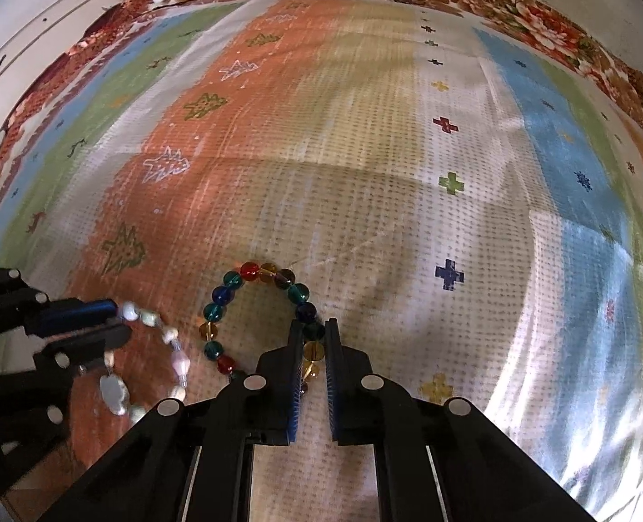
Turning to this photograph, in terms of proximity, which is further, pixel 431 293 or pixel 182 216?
pixel 182 216

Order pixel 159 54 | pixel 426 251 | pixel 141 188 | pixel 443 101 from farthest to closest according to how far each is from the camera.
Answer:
pixel 159 54
pixel 443 101
pixel 141 188
pixel 426 251

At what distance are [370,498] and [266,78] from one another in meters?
0.30

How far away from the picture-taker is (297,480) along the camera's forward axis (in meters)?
0.10

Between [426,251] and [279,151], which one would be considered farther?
[279,151]

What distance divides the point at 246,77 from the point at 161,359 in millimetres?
233

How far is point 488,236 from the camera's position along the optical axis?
0.444 feet

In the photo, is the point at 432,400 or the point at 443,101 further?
the point at 443,101

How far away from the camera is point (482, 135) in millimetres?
168

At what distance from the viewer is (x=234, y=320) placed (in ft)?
0.42

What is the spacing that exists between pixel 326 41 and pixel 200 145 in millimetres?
184

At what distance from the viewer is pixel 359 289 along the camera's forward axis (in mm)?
128

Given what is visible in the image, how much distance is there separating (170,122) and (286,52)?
135 millimetres

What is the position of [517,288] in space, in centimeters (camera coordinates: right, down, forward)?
(10.5, 1.4, 12.2)

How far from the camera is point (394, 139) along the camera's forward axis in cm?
16.5

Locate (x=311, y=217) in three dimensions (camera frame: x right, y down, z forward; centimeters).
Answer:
(-0.5, -2.3, 14.4)

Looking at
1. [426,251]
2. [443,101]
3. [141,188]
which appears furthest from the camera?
[443,101]

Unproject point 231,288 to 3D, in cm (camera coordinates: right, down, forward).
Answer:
(-4.3, 1.3, 13.1)

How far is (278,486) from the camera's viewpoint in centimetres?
9.4

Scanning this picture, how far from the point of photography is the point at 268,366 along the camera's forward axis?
8.7 cm

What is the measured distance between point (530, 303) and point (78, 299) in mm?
245

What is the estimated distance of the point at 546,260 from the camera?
0.13 meters

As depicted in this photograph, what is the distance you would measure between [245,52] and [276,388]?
0.31 meters
